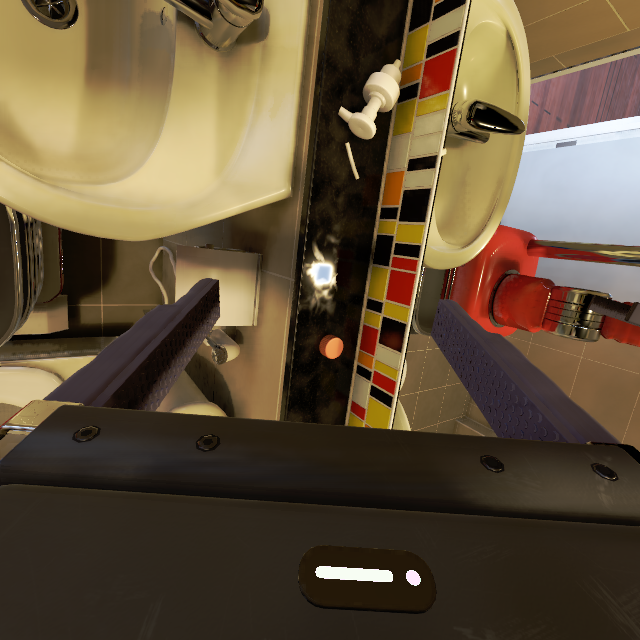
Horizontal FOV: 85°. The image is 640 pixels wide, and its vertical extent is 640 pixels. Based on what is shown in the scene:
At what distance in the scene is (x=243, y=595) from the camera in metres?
0.045

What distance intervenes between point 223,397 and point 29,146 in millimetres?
522

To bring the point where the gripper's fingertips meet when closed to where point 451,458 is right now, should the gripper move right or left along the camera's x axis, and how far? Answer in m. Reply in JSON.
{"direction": "right", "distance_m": 0.022}

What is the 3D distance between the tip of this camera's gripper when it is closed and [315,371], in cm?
31.9

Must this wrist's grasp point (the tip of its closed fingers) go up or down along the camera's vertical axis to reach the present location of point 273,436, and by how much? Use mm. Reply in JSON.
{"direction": "down", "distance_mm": 32}

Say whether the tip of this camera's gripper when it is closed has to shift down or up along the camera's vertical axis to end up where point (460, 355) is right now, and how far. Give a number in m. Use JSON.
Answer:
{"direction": "down", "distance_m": 0.025}

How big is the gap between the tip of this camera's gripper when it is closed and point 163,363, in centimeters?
10.3

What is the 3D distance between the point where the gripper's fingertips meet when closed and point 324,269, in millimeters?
278

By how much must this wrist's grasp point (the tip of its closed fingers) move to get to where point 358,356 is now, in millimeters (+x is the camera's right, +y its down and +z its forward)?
(56, 65, 343)

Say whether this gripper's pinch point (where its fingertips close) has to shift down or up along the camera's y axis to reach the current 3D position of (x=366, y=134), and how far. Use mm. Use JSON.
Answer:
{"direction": "up", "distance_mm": 225}

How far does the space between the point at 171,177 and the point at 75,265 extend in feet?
2.902

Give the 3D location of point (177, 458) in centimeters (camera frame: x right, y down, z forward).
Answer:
(-2.7, 2.6, 6.6)

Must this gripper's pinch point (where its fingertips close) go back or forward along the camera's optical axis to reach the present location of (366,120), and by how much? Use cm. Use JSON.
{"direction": "forward", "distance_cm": 20.5}

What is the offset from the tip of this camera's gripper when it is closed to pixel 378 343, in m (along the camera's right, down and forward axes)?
(0.082, 0.042, 0.307)

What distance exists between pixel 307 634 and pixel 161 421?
0.160ft

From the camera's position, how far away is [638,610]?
48mm

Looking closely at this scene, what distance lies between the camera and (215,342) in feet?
1.983

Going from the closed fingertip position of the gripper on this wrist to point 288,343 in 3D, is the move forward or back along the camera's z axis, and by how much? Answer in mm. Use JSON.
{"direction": "forward", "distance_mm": 284}

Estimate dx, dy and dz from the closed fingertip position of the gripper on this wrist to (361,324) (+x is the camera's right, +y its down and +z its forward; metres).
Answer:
(0.060, 0.014, 0.332)

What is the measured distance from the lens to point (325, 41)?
403mm
